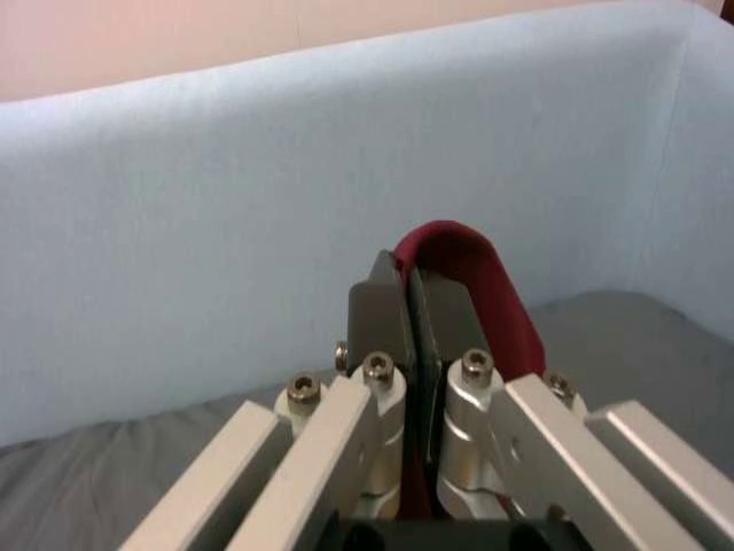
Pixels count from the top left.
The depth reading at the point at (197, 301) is 57 cm.
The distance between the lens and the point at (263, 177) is 52 cm.
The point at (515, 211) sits 62 cm from the camera.
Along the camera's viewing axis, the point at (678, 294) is 63 cm out.
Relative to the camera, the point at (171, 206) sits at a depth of 51 cm.
